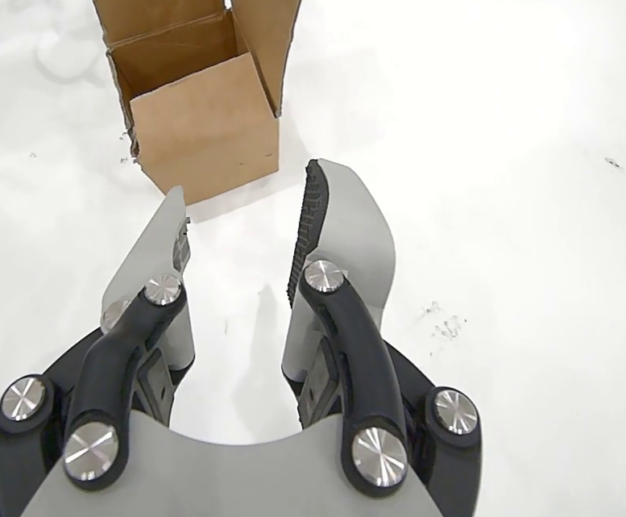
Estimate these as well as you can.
(1) Which object has the greater depth, point (495, 433) or point (352, 376)? Format: JSON
Solution: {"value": "point (495, 433)"}
(2) How far off is the carton at (205, 128) from whoever took this picture? Give it in centimeters. Format: JSON
Solution: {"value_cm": 19.9}
(3) What distance is the counter at (485, 96) from the camera at? Give it in centimeters. Format: JSON
Solution: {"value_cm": 29.5}
